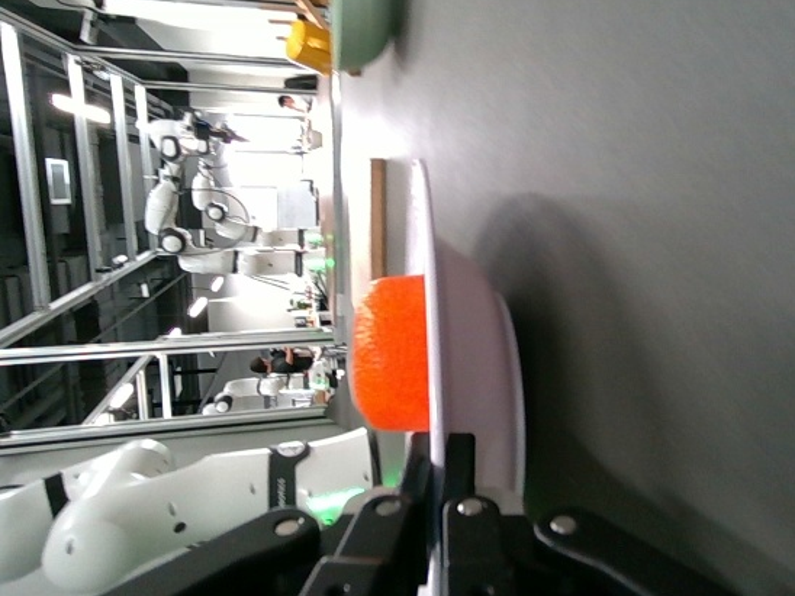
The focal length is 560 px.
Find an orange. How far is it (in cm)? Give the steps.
Position in the image: (388, 340)
Opposite edges: (387, 277), (391, 430)
Apparent span = sqrt((391 - 387)^2 + (430 - 277)^2) = 153 px
Real span ≈ 5.8 cm
Depth = focal length * real span / apparent span = 560 * 5.8 / 153 = 21.2 cm
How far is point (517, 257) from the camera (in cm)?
24.1
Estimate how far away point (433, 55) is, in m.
0.389
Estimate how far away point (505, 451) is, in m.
0.175
